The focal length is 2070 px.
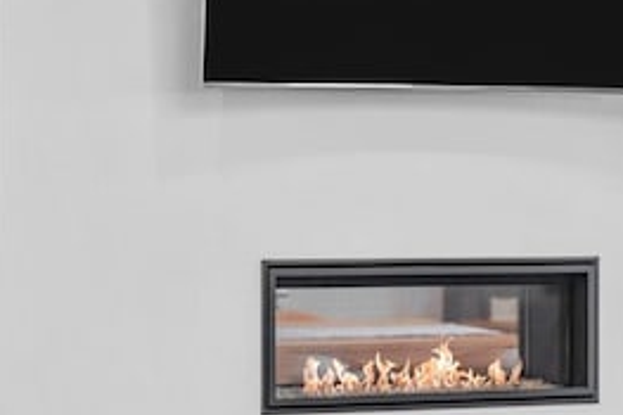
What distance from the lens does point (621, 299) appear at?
560cm

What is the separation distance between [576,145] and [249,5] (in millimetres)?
1006

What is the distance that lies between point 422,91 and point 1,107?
1090 millimetres

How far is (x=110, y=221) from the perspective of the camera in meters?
5.17

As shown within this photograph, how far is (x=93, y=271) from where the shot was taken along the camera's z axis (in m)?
5.16

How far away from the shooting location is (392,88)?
210 inches

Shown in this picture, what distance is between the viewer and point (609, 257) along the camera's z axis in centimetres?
558

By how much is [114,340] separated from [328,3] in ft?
3.28

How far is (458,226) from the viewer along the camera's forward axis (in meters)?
5.44

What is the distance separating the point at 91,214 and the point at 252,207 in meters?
0.41

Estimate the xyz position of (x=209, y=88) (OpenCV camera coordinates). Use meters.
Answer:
(-0.26, -0.30, 5.26)

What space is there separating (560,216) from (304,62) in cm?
84

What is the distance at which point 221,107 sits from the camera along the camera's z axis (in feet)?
17.3

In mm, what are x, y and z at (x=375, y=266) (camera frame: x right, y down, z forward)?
(167, 154, 5396)

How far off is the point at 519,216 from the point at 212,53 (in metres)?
0.96

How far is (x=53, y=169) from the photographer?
5120 millimetres

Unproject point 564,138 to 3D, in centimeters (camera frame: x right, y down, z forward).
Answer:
(68, -19, 554)

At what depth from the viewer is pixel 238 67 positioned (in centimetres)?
518
